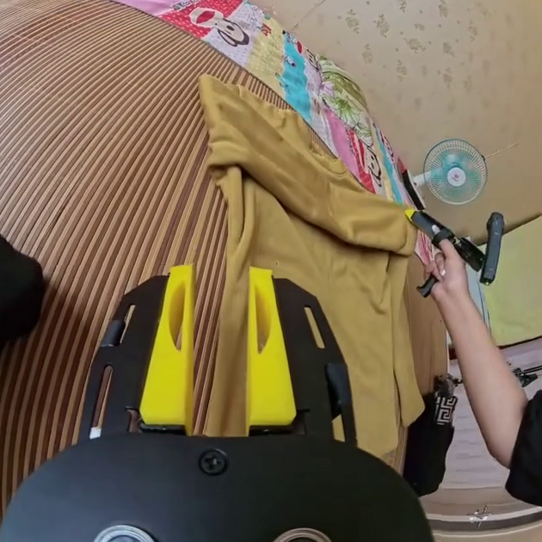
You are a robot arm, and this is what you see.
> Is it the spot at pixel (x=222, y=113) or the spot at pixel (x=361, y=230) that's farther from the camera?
The spot at pixel (x=361, y=230)
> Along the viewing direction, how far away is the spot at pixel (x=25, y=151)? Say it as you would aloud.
Twelve centimetres
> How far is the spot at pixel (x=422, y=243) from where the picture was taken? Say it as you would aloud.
One hundred five centimetres
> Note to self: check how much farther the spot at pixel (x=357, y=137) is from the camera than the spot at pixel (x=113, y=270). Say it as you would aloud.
Sixty-four centimetres
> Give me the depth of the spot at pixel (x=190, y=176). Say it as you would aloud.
Twenty-three centimetres
